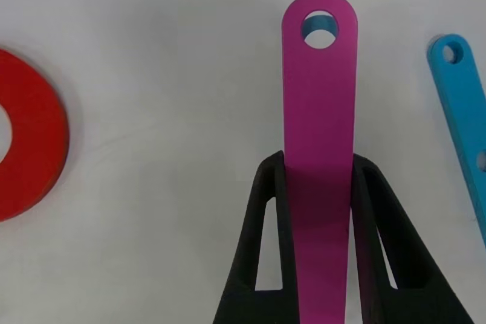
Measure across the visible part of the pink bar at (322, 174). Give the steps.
Real size ~ 1.9 cm
Opposite edges: (285, 174), (351, 174)
Size in the image = 351 - 285 = 66 px
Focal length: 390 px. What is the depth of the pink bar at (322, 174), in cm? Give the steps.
Distance from the camera = focal length * real size / size in the image = 390 * 1.9 / 66 = 11.2 cm
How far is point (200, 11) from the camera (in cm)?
16.4
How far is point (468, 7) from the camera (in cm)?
18.4
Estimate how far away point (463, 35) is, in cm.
18.3
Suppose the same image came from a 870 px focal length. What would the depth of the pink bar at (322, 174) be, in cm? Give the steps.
Distance from the camera = focal length * real size / size in the image = 870 * 1.9 / 66 = 25.0 cm
